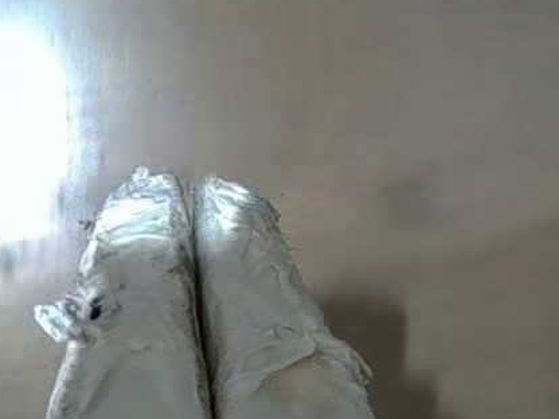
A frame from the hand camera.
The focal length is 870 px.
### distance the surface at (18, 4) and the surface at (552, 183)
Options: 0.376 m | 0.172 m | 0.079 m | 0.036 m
0.376 m

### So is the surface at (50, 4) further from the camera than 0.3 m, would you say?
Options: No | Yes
Yes

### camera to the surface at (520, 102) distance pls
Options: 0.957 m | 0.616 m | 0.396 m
0.616 m

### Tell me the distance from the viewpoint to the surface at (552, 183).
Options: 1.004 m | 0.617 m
0.617 m

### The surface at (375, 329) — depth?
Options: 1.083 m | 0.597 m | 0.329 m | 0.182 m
0.597 m

